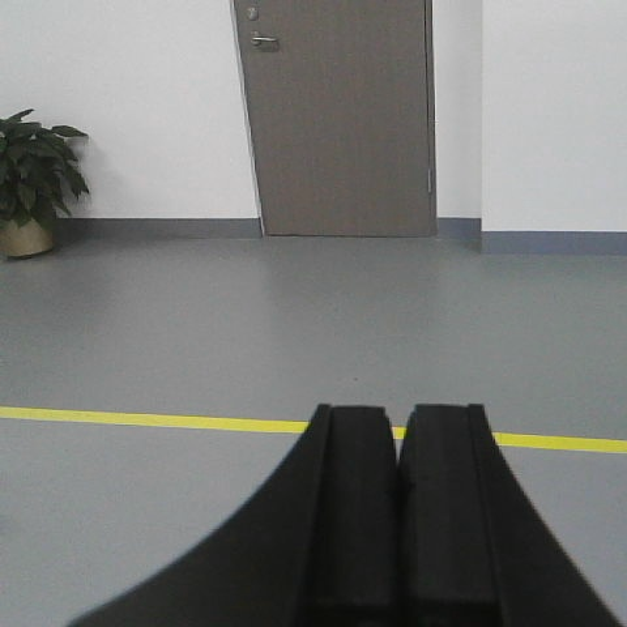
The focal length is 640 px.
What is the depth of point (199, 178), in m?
3.301
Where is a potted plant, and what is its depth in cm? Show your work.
Position in the image: (33, 183)
Opposite edges: (44, 128), (44, 251)
Apparent size = 251 - 128 = 123 px
Actual size ≈ 59.7 cm
Distance from the camera = focal length × actual size / apparent size = 640 × 59.7 / 123 = 310.6 cm
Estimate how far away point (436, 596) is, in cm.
8.6
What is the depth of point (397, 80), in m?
2.966
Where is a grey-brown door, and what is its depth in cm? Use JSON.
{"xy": [340, 118], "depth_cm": 307.4}
